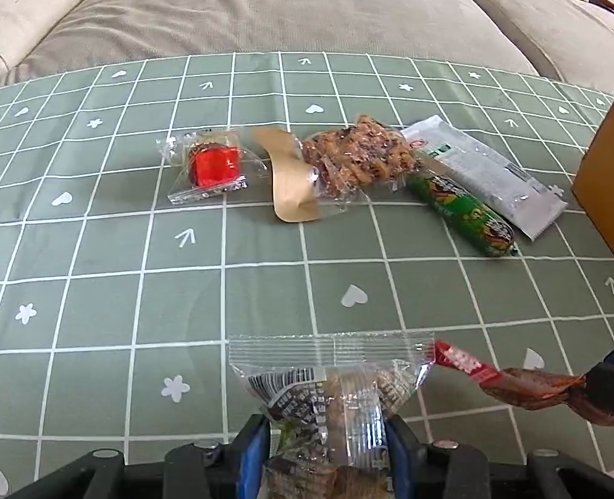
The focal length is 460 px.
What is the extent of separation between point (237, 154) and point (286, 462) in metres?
0.20

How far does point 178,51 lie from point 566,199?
43.1 cm

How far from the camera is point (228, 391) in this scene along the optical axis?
21.0 cm

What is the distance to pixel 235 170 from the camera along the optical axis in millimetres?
283

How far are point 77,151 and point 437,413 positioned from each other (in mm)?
322

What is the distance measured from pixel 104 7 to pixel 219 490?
2.278 feet

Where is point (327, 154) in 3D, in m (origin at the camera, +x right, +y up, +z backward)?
(0.013, 0.064, -0.307)

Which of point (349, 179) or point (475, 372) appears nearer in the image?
point (475, 372)

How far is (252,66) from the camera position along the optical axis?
1.433 ft

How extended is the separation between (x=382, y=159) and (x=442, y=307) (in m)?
0.11

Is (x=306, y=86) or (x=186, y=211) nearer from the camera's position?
(x=186, y=211)

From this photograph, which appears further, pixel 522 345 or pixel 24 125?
pixel 24 125

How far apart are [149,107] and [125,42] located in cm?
19.6

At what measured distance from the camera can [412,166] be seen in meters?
0.30

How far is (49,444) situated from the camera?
182 mm

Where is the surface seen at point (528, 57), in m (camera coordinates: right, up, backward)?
(0.336, 0.311, -0.618)

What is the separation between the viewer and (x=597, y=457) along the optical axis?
190mm

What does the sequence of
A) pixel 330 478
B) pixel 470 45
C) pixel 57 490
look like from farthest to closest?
pixel 470 45 → pixel 330 478 → pixel 57 490

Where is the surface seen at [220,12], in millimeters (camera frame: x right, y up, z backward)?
(-113, 312, -539)

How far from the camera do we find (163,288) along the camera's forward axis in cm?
24.8

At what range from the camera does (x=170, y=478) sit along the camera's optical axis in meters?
0.08

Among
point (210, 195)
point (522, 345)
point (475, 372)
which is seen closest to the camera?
point (475, 372)

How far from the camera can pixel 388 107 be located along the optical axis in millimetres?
395
